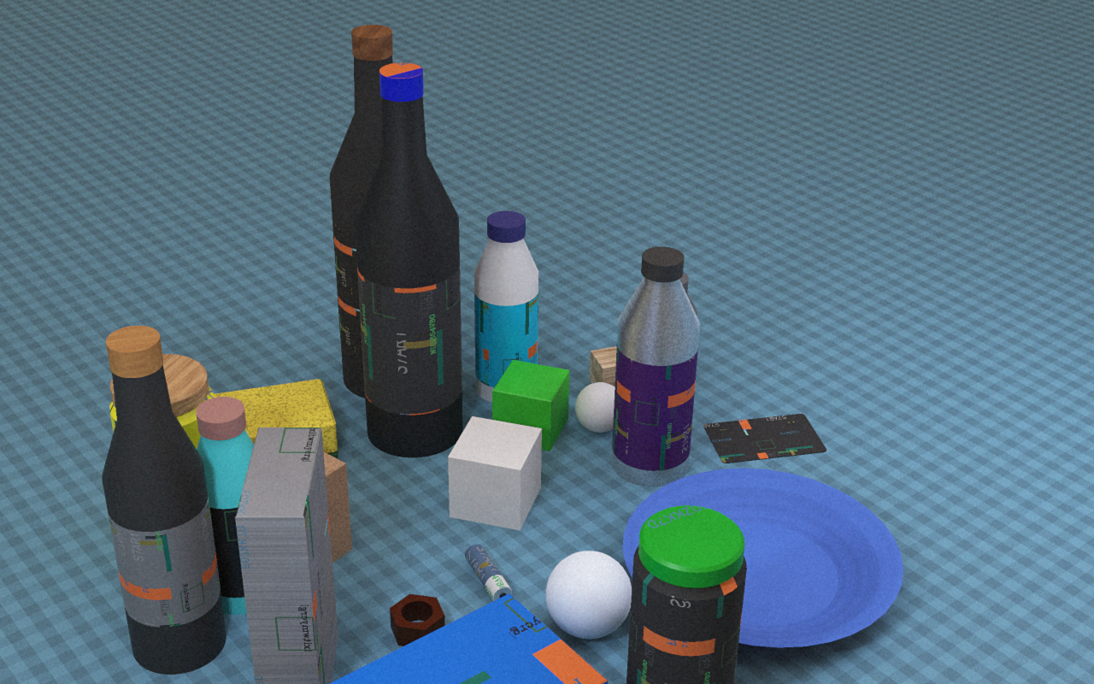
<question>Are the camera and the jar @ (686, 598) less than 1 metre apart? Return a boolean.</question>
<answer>true</answer>
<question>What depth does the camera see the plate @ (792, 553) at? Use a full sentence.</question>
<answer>Relative to the camera, the plate @ (792, 553) sits at a depth of 1.037 metres.</answer>
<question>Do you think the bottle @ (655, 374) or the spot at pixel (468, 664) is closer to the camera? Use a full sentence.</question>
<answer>When the bottle @ (655, 374) and the spot at pixel (468, 664) are compared by distance to the camera, the closer is the spot at pixel (468, 664).</answer>
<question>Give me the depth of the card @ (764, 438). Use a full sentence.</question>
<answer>The distance from the camera to the card @ (764, 438) is 1.164 metres.</answer>
